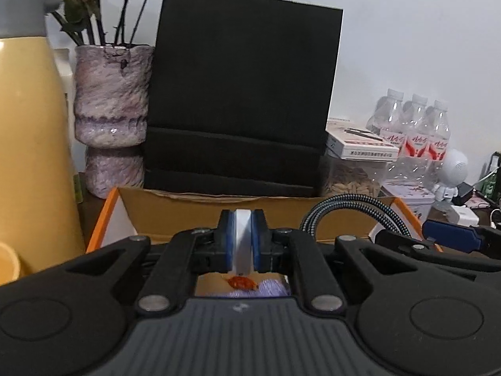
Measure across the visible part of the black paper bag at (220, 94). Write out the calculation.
Real size: about 24.9 cm
Opposite edges: (150, 85), (328, 109)
Size in the image = sqrt((328 - 150)^2 + (109 - 85)^2) = 180 px
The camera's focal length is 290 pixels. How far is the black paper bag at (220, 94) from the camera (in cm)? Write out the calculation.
Depth = focal length * real size / size in the image = 290 * 24.9 / 180 = 40.1 cm
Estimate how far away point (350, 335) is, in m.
0.048
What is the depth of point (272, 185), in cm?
43.0
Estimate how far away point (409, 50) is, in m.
0.487
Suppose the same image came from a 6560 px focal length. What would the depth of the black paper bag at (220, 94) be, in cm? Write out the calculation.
Depth = focal length * real size / size in the image = 6560 * 24.9 / 180 = 907.5 cm
